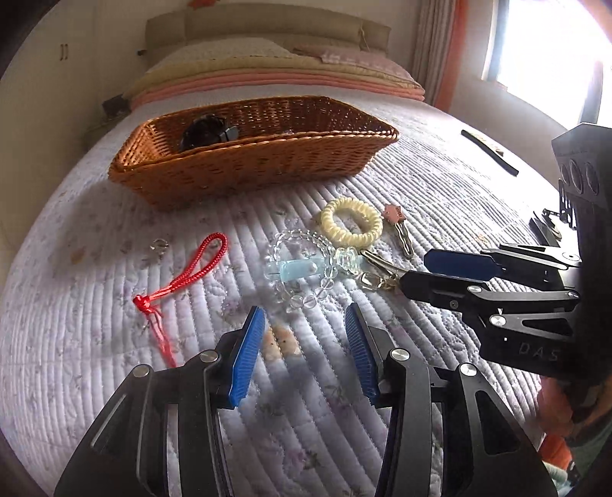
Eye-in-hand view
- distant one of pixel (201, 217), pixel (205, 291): pixel (201, 217)
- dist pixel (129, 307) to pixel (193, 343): 59 mm
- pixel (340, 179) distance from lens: 253 mm
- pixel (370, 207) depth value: 206 mm
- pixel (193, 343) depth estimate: 118 mm
